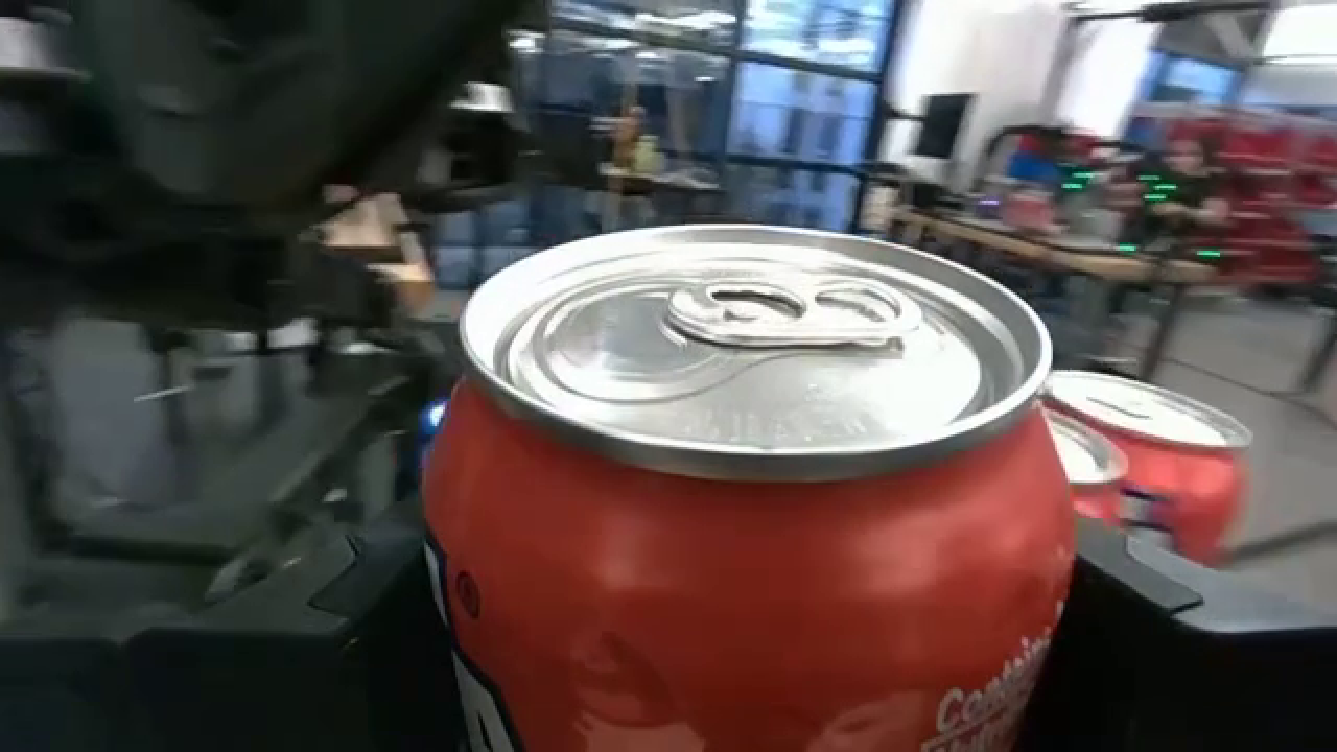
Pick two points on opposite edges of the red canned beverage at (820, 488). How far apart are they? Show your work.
Actual size ≈ 6.7 cm
Edge pixels: (425, 488), (1066, 488)
Size in pixels = 1066 - 425 = 641 px
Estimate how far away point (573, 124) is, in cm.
362.0
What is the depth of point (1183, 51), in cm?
359.3
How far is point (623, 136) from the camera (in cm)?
383.6
